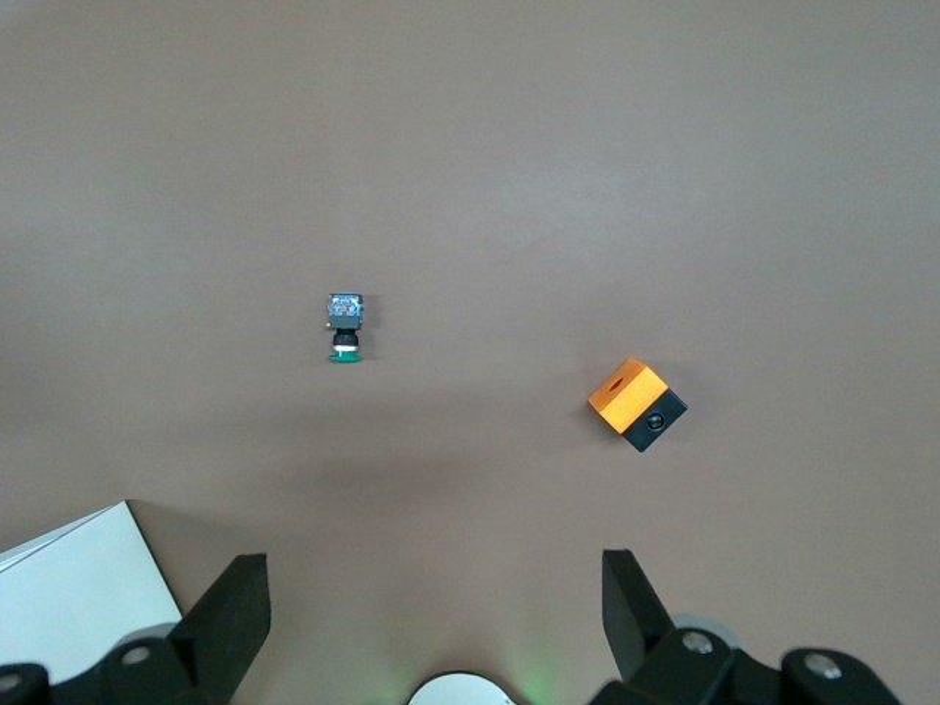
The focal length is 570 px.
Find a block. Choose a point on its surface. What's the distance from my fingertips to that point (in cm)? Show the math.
Where the fingertips would meet: at (435, 561), depth ≈ 16.4 cm
Block: at (635, 400), depth ≈ 60.3 cm
Ahead = object depth - fingertip depth = 60.3 - 16.4 = 43.9 cm
Right of the fingertips ≈ 18.3 cm
Down from the fingertips ≈ -1.2 cm
Straight-line distance = √(ahead² + right² + down²) = √(43.9² + 18.3² + (-1.2)²) = 47.6 cm
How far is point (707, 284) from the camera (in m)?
0.661
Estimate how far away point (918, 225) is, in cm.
64.5
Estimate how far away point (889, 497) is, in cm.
68.7
